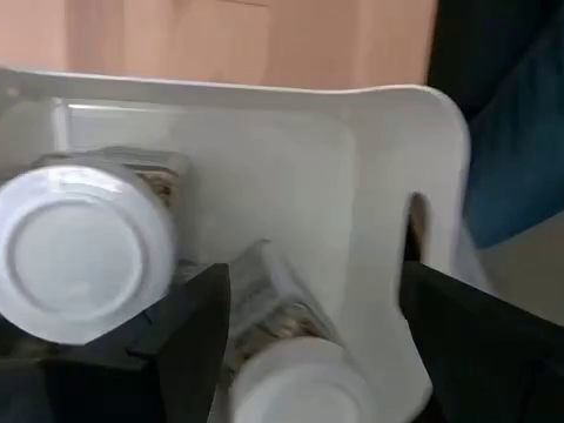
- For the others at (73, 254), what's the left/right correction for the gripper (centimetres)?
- 5.7 centimetres left
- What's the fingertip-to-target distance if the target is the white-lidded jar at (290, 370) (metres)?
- 0.025 metres
